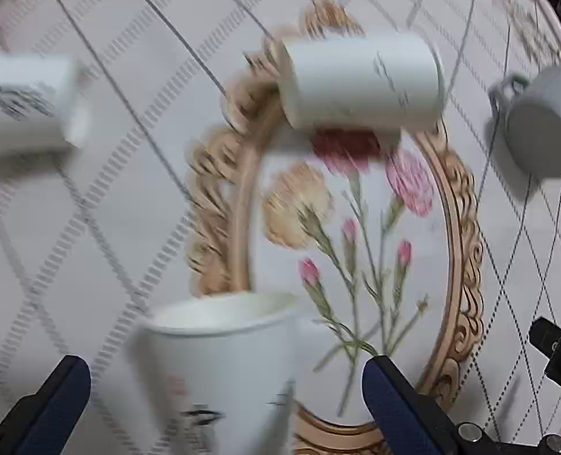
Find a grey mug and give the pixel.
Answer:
(551,119)

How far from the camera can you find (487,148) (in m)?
0.278

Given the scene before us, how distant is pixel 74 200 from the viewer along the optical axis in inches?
7.59

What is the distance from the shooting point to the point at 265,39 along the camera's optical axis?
0.241m

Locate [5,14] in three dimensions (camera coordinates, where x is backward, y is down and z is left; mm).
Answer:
(-196, -202, 230)

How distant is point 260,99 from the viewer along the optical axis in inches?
9.11

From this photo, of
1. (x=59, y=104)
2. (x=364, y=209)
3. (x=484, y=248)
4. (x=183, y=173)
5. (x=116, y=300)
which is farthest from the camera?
(x=484, y=248)

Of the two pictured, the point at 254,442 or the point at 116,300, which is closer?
the point at 254,442

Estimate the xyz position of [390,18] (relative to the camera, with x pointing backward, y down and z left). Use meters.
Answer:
(-0.277, -0.197, -0.110)

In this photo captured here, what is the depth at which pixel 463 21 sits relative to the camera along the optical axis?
30.9 centimetres

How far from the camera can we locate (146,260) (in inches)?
7.81

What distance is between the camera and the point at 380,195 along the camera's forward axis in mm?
241

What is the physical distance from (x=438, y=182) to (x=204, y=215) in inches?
7.09

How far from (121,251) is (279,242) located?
0.097 metres

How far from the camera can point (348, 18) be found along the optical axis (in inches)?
10.41

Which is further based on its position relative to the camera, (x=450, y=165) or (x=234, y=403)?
(x=450, y=165)

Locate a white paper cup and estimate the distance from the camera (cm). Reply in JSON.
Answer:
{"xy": [228, 385], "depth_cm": 12.9}

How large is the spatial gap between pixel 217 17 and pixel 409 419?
27.7 cm

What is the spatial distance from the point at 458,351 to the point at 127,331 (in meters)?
0.242
